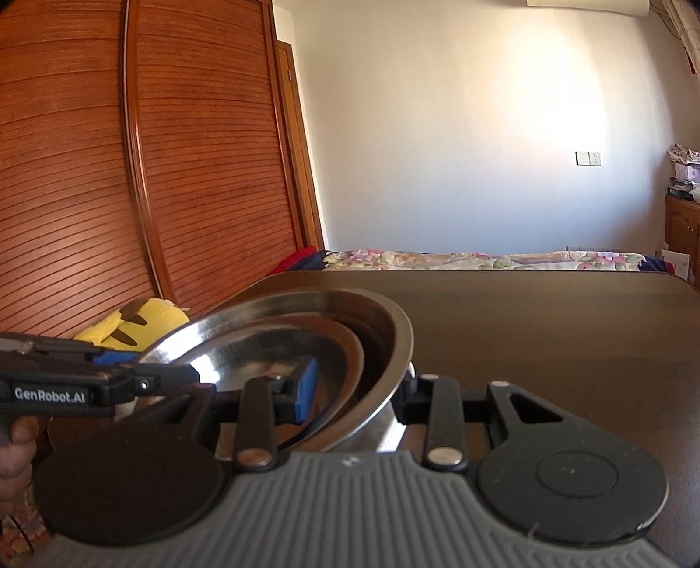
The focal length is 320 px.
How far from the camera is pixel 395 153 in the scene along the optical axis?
6.628ft

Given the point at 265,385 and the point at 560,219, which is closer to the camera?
the point at 265,385

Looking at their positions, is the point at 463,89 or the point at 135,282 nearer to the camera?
the point at 135,282

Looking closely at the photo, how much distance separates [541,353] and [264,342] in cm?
21.2

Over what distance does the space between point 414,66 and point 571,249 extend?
155.6 centimetres

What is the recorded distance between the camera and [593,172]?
1.462 metres

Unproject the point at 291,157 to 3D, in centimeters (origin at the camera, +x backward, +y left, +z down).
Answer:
(-131.0, 26.9, -55.9)

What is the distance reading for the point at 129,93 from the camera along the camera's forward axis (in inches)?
25.81

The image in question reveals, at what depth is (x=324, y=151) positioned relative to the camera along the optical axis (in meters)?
2.242

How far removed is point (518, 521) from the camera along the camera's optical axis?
0.037 metres

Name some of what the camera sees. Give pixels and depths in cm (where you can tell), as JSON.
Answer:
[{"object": "large bowl", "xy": [394, 332]}, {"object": "slatted wooden wardrobe", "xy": [131, 175], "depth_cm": 73.4}]

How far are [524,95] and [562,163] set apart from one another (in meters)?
0.473

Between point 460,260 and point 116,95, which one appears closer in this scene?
point 116,95

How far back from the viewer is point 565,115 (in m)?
1.423

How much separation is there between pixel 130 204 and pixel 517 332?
38.46 inches

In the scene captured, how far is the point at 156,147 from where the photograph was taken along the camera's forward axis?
30.74 inches

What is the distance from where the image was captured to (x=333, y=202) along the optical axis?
92.87 inches

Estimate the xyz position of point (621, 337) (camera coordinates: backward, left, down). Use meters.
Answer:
(-0.213, -0.242, 0.046)
